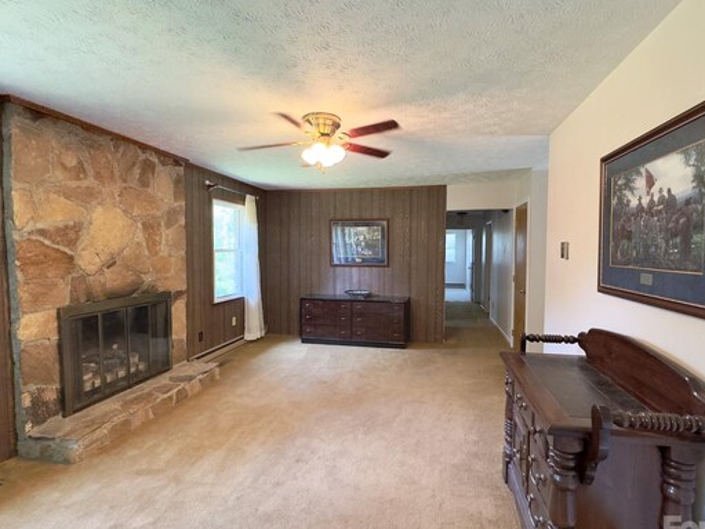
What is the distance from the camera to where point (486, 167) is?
13.7 feet

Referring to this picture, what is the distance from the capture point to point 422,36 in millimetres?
1592

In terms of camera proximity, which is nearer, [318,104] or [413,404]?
[318,104]

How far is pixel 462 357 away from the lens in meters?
4.67

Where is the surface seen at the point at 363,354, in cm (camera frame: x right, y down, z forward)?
(16, 119, 484)

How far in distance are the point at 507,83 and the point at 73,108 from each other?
2.82m

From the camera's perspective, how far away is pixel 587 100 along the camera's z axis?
2146 mm

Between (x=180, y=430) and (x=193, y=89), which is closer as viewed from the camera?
(x=193, y=89)

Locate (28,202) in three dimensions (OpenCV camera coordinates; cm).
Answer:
(-215, -41, 250)

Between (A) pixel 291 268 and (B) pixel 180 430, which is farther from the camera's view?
(A) pixel 291 268

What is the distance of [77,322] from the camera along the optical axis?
2.83m

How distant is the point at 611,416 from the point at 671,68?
1332 millimetres

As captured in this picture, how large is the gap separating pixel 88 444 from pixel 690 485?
3176 mm

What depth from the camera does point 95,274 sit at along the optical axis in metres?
3.00

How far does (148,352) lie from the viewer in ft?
11.5

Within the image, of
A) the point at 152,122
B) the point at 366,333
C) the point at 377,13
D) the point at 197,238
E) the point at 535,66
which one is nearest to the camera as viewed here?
the point at 377,13

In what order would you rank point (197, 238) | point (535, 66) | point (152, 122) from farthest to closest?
point (197, 238) → point (152, 122) → point (535, 66)

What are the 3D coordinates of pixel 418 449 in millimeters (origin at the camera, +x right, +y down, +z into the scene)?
(465, 1281, 2511)

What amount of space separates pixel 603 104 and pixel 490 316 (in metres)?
5.76

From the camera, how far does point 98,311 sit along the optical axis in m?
2.98

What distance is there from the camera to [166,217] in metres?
3.79

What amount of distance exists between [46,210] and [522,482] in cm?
343

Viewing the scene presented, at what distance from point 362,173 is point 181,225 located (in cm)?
215
